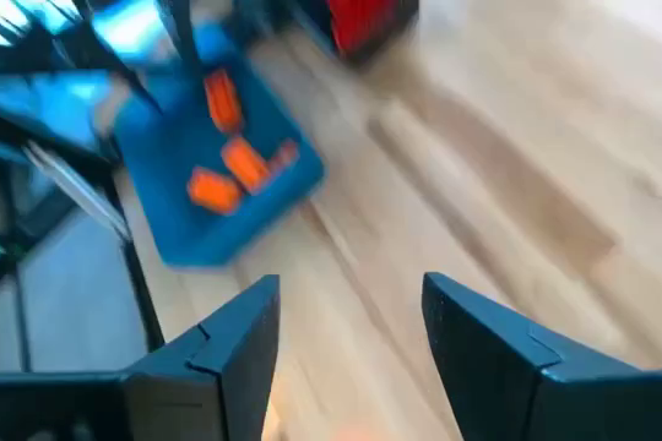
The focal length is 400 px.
The approach-axis offset between the TCP and the blue tray located at (206, 214) is 34.0 centimeters.
The side-to-side move that centers the gripper on the blue tray located at (206, 214) is 14.0 centimeters left.
